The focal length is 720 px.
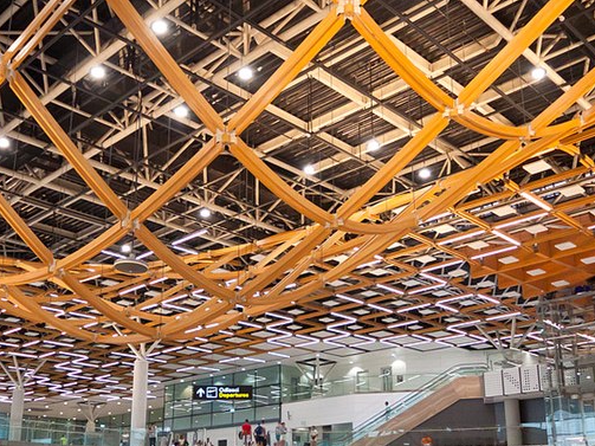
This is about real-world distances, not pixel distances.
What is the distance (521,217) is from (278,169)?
7.56m

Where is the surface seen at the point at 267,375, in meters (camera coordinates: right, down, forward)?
(-2.26, 11.29, 52.67)

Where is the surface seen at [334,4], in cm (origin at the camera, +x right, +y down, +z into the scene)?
(46, -296, 1031)

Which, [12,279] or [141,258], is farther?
[141,258]

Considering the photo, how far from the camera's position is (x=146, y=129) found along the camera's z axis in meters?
18.2

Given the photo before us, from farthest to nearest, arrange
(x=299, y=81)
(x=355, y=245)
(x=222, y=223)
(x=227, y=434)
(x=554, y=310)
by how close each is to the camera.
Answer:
(x=227, y=434) > (x=554, y=310) > (x=222, y=223) > (x=355, y=245) > (x=299, y=81)

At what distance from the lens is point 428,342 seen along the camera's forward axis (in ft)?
144

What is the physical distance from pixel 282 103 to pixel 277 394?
36903mm

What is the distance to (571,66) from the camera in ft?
56.0

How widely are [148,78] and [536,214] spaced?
12.6m

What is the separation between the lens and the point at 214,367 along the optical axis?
49.1 metres

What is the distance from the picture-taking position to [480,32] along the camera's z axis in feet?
50.2

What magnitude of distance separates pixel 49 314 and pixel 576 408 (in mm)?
22291

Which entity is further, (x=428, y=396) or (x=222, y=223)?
(x=428, y=396)

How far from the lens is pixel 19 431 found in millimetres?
34217

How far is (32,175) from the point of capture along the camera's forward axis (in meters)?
19.7

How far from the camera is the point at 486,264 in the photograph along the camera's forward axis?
28027mm

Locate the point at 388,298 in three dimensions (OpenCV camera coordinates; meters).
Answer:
(3.90, 3.38, 32.14)

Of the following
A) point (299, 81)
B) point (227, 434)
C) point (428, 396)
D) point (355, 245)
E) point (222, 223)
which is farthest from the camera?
point (227, 434)

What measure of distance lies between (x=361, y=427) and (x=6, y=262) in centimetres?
2352

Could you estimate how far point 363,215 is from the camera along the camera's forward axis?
1901 centimetres

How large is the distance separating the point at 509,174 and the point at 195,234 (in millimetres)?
9768

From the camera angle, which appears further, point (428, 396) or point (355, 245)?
point (428, 396)
